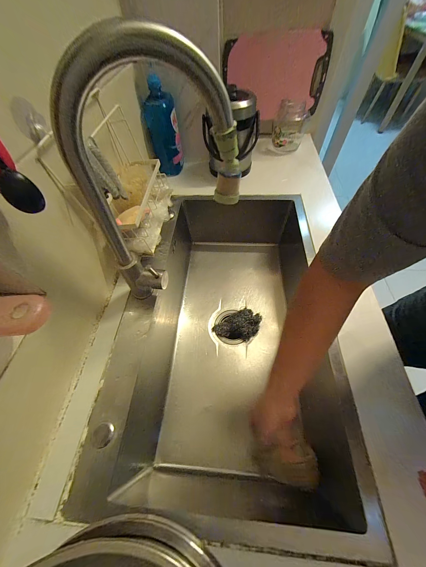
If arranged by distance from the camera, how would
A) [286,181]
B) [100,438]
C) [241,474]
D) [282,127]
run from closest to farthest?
1. [100,438]
2. [241,474]
3. [282,127]
4. [286,181]

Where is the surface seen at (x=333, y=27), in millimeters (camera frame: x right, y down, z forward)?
(369, -782, 630)

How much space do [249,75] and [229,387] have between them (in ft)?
3.795

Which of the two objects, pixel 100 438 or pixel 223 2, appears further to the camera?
pixel 223 2

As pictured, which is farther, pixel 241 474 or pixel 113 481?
pixel 241 474

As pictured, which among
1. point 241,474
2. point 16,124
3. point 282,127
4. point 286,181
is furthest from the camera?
point 286,181

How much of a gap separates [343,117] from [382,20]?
29.7 cm

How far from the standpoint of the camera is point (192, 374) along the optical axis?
558 mm

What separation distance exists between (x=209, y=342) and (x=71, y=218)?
0.443m

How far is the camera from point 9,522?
0.279 meters

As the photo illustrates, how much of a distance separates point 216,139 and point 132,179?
0.279m

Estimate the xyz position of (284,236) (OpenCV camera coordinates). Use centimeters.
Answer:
(26.1, -17.3, 75.2)

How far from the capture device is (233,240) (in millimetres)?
784

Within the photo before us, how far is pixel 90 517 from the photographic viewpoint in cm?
29.5

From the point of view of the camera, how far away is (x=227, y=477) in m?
0.436

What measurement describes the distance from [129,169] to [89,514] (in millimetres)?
617

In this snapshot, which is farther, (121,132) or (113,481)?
(121,132)

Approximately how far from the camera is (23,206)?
0.237 meters

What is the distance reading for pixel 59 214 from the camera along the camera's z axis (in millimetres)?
357

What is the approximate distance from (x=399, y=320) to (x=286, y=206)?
1.441ft

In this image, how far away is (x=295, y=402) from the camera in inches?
14.96

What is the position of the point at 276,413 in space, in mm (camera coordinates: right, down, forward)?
(117, 241, 381)

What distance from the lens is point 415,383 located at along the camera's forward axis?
1.707ft
